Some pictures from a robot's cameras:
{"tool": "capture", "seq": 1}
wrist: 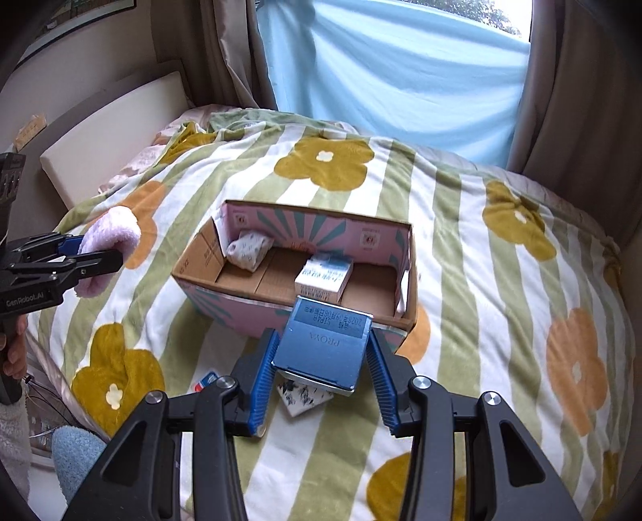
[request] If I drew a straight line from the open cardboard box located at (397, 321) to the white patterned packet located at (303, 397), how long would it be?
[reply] 15.5 centimeters
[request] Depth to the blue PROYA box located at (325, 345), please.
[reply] 10.2 centimeters
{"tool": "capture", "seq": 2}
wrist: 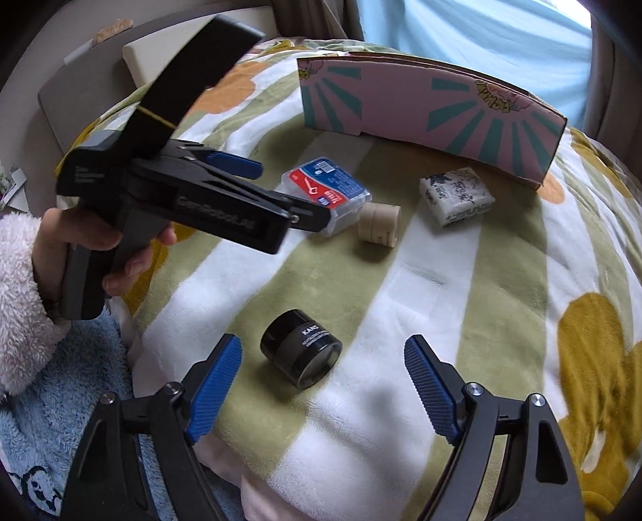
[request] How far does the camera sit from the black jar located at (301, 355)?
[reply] 11.4 centimeters
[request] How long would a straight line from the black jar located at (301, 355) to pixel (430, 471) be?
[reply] 9.2 centimeters
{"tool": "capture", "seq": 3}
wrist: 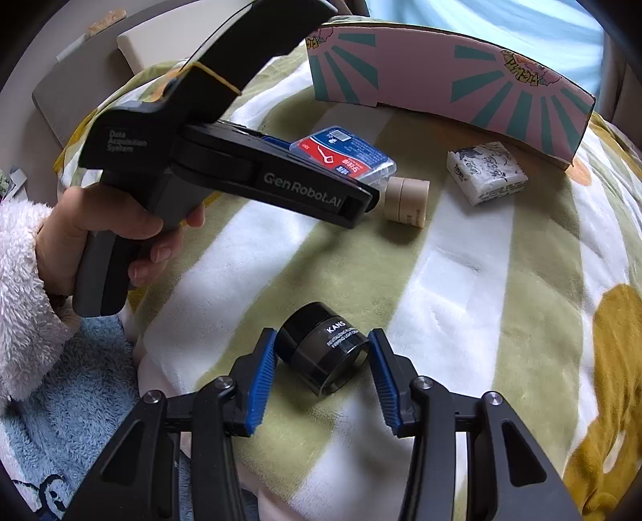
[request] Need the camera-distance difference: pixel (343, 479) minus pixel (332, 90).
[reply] -14.5 centimeters
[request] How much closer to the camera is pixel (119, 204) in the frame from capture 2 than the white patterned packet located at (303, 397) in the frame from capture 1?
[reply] 20.6 centimeters
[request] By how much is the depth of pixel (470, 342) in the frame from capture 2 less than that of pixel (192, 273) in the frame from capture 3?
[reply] 2.8 centimeters
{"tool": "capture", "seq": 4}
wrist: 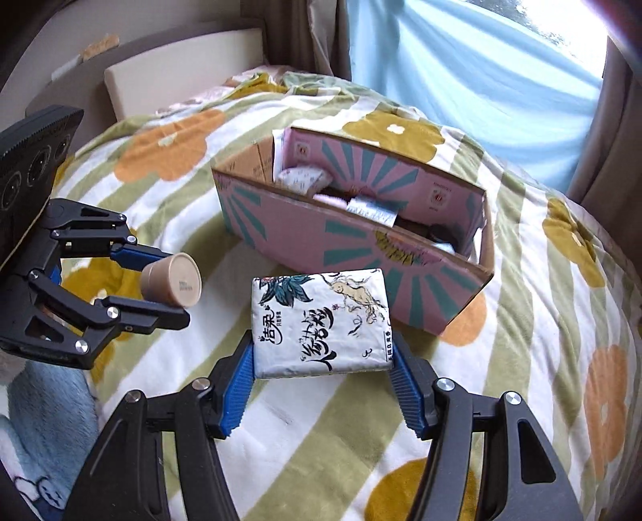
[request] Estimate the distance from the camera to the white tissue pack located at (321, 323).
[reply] 10.3 centimeters
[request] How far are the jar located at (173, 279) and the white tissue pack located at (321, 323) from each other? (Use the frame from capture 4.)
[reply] 8.8 centimeters
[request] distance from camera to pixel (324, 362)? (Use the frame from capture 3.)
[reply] 9.1 centimeters
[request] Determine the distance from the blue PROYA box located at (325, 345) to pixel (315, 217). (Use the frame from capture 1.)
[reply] 29.0 centimeters
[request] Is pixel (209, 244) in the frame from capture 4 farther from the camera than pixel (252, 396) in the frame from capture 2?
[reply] Yes
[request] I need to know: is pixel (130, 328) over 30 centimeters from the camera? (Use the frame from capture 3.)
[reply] No
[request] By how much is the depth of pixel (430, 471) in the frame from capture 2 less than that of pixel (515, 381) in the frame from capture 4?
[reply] 11.0 centimeters
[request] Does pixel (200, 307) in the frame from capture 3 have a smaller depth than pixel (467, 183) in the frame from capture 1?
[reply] Yes
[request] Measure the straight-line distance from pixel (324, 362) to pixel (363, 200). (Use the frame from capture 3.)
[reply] 7.1 centimeters
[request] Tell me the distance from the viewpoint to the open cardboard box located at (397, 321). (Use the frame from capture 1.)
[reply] 23.9 centimeters
